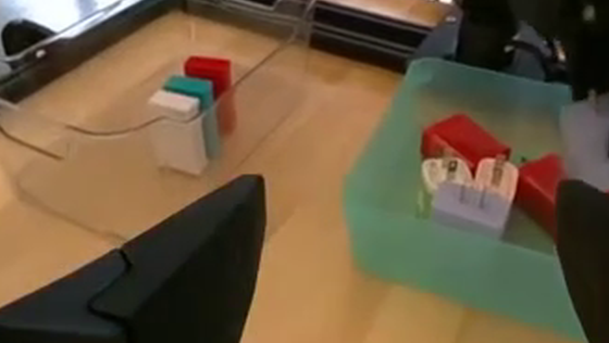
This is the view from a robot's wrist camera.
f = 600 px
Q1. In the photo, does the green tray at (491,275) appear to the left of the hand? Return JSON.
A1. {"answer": false}

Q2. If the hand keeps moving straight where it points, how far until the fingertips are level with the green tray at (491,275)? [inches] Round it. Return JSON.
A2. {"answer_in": 8}

